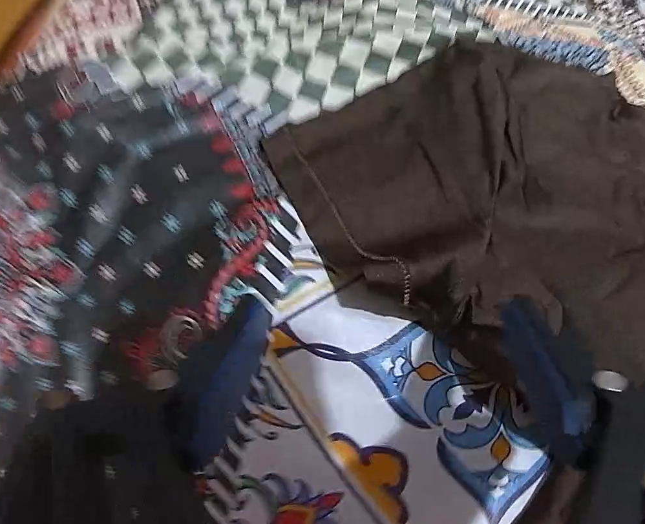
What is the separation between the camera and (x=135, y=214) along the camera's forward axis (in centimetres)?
16.7

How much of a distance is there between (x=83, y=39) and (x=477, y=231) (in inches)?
10.81

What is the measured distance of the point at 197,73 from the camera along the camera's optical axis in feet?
0.612

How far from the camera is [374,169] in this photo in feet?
0.544

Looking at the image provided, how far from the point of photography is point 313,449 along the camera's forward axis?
13.9 cm

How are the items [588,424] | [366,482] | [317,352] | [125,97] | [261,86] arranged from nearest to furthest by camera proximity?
[588,424], [366,482], [317,352], [125,97], [261,86]

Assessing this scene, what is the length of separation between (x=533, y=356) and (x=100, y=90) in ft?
0.724

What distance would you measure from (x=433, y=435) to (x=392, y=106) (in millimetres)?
148

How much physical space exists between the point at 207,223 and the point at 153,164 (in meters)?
0.042

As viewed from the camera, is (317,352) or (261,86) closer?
(317,352)

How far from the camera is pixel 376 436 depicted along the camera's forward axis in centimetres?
14.1

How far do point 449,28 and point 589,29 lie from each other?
0.173 meters

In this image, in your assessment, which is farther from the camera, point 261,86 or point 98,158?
point 261,86

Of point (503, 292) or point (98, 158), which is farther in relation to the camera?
point (98, 158)

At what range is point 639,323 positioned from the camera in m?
0.146

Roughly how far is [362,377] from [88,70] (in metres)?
0.212

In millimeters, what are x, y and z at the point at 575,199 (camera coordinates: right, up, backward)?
(126, 28, -168)

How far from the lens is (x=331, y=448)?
139 millimetres

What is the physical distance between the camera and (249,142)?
0.608ft

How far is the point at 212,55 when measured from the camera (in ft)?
0.661

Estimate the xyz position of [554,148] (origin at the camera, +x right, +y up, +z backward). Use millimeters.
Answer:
(122, 58, -179)

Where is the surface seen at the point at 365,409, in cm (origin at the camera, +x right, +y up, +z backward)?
(1.5, -5.7, -14.6)

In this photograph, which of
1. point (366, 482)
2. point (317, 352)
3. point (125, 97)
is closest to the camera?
point (366, 482)
